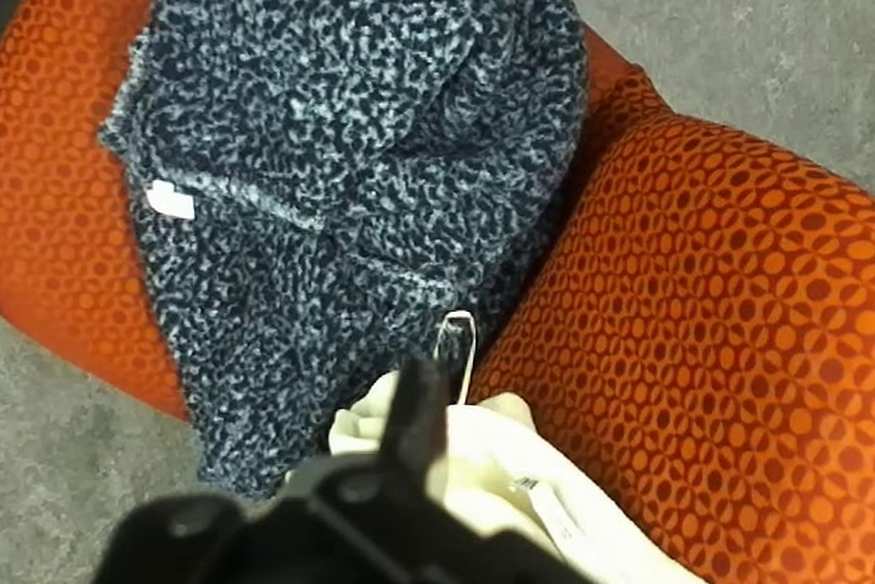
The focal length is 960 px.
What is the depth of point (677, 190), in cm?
59.9
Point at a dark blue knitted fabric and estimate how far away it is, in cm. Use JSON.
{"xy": [351, 96], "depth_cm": 68.3}
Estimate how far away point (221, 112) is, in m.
0.719
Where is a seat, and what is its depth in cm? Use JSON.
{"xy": [737, 349], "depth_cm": 52.6}
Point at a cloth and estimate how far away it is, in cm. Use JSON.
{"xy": [515, 491], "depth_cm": 60.0}
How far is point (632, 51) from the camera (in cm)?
135.2
